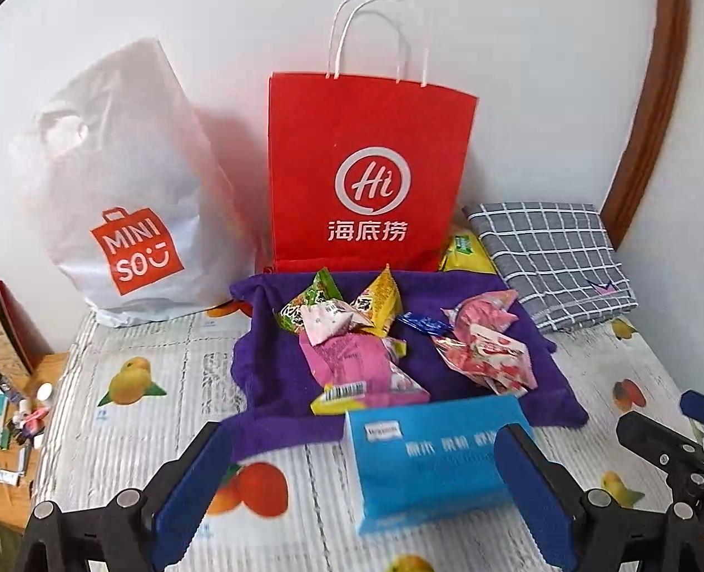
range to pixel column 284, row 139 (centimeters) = 32.1
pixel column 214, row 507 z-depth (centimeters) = 22.1
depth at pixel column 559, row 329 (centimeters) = 40.4
